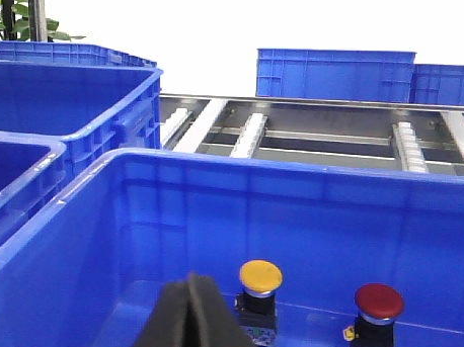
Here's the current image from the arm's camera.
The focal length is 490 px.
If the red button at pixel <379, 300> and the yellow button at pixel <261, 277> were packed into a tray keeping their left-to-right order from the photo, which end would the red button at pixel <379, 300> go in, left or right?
Right
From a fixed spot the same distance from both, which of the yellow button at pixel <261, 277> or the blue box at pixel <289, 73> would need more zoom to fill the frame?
The yellow button
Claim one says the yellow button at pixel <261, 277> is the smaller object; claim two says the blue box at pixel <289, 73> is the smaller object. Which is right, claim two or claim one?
Claim one
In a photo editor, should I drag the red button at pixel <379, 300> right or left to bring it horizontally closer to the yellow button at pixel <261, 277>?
Left
